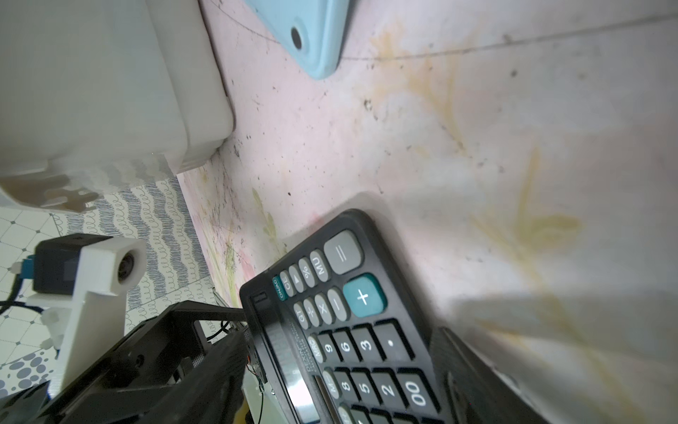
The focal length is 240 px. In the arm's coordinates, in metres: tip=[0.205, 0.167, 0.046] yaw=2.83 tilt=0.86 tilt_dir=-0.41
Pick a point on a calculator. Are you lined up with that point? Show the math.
Calculator: at (340, 329)
Going straight down, the gripper lands at: (376, 311)
Offset right in the picture: about -0.022 m
Offset up in the picture: about -0.027 m
Picture right, in the arm's axes = (cos(yaw), sin(yaw)) = (cos(2.83), sin(2.83)) = (-0.952, 0.307)
Picture up, in the arm's axes = (-sin(yaw), cos(yaw)) = (-0.307, -0.952)
Move = offset right * picture right + offset up * picture up = -0.022 * (-0.952, 0.307) + (-0.027) * (-0.307, -0.952) = (0.029, 0.019) m
New position = tip + move = (0.205, 0.167) + (0.029, 0.019) = (0.234, 0.186) m
Length of the move = sqrt(0.029^2 + 0.019^2) = 0.035 m
Lined up (within 0.02 m)? 0.035 >= 0.02, so no
